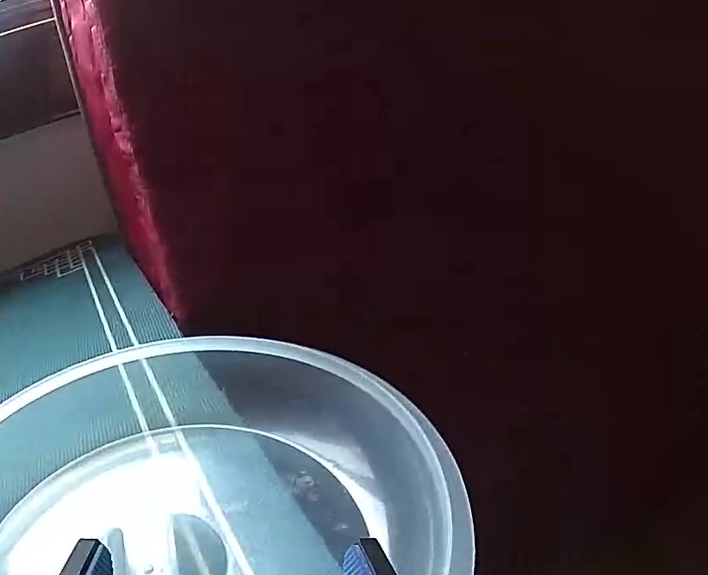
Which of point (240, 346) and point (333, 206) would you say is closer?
point (240, 346)

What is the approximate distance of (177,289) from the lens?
0.343 meters

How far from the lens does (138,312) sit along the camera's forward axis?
0.362 m

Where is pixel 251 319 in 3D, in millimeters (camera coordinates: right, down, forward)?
(-71, 22, 363)

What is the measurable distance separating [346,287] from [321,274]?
0.93 inches

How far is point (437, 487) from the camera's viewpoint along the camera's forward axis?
0.162 metres

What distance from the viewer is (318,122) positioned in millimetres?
337

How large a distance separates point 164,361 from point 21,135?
0.381m

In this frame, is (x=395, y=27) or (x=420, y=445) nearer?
(x=420, y=445)

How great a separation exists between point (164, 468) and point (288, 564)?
0.080 metres

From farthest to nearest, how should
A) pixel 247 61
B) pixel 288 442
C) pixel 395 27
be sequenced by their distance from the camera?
pixel 395 27 → pixel 247 61 → pixel 288 442

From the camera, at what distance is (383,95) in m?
0.353

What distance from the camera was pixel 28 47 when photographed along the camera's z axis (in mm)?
431

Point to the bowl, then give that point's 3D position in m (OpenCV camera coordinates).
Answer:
[401,426], at (0.018, 0.050, 0.191)

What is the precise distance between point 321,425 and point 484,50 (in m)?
0.317

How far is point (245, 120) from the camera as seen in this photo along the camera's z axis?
1.036 feet

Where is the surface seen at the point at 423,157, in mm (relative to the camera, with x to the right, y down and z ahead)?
(54, -97, 386)

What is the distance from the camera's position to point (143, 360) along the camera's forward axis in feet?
0.807
